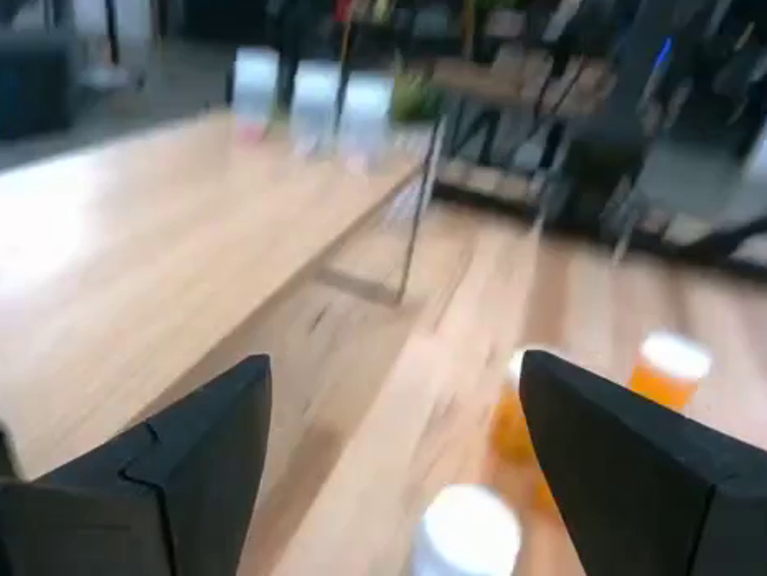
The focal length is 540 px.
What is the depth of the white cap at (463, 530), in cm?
22.5
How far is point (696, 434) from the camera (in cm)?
6.9
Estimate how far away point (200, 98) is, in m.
3.437
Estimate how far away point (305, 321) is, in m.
0.480
